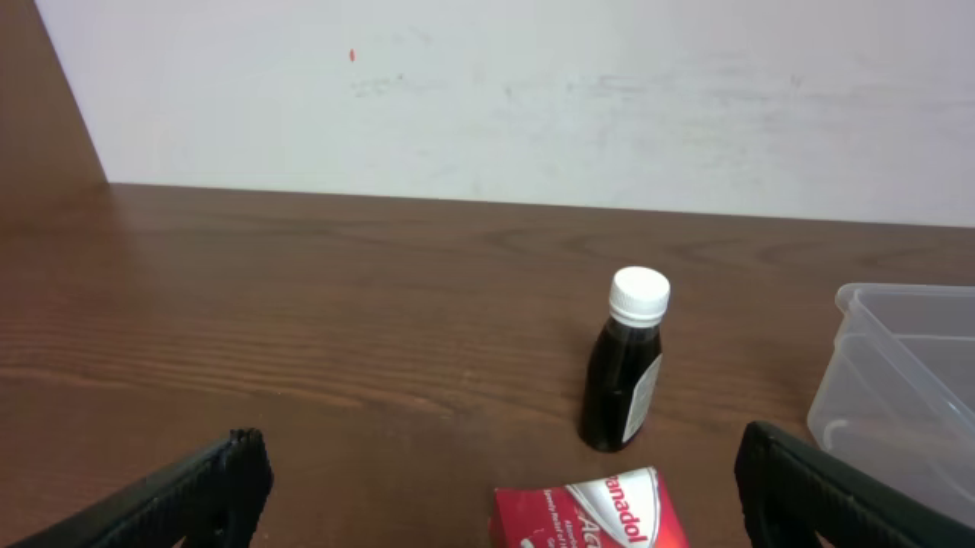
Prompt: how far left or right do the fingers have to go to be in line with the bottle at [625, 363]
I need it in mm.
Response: 73 mm right

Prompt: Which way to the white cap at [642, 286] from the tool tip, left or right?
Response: right

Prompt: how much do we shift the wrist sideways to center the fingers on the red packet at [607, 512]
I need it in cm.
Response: 5.4 cm right

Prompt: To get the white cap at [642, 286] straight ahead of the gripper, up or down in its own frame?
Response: down

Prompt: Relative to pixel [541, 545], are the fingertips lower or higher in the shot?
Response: higher

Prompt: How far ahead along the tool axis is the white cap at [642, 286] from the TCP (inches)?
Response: about 6.2 in

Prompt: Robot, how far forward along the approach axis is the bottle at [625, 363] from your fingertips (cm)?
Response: about 15.0 cm

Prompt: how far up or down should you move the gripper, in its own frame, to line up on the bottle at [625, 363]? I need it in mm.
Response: 89 mm down

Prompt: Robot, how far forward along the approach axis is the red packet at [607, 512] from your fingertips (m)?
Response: about 0.086 m

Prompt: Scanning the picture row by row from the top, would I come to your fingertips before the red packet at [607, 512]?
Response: yes

